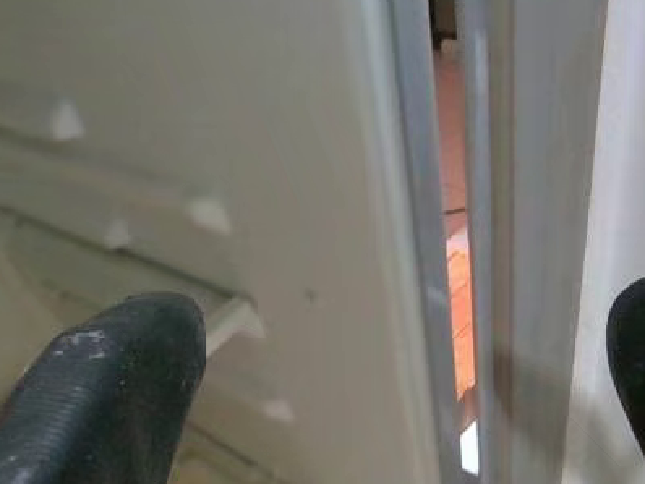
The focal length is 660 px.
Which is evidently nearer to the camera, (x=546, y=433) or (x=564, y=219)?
(x=564, y=219)

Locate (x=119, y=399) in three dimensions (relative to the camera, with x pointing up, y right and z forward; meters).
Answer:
(-0.016, -0.021, 0.069)

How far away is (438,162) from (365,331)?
0.090 meters

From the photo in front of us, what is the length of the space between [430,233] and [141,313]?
14.8 centimetres

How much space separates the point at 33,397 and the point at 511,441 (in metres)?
0.230

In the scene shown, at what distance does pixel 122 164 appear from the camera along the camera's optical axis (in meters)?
0.299

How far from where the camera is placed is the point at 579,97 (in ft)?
0.559

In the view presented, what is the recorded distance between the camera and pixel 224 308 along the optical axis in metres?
0.306

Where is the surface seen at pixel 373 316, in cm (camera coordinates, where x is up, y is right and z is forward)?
(-3.0, 2.0, 26.0)

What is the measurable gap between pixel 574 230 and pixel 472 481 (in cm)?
15.6

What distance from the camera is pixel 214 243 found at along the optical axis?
29.1cm

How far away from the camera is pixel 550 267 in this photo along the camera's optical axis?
203 millimetres

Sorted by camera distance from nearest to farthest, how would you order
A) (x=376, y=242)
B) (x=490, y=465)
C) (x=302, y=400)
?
(x=376, y=242), (x=490, y=465), (x=302, y=400)

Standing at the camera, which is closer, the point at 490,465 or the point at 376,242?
the point at 376,242

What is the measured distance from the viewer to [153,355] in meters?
0.080

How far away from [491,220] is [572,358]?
2.64 inches

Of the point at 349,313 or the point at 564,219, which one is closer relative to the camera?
the point at 564,219

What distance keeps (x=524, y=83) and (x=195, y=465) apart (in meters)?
0.346

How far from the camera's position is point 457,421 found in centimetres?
28.1

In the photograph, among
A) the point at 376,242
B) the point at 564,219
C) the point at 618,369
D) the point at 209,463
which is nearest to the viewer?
the point at 618,369

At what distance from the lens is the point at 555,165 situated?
182mm

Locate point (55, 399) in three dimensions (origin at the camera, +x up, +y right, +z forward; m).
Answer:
(-0.015, -0.026, 0.065)

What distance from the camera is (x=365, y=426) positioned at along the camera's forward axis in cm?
31.4
